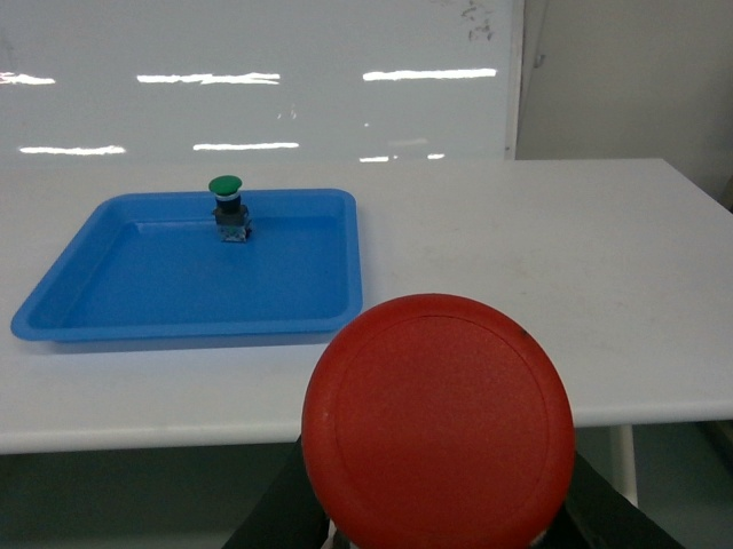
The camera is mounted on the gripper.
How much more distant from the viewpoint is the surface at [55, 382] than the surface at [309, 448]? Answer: About 345 millimetres.
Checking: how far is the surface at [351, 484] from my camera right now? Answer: About 61 millimetres.
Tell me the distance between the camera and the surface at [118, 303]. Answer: About 478 millimetres.
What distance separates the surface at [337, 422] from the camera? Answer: About 64 millimetres.
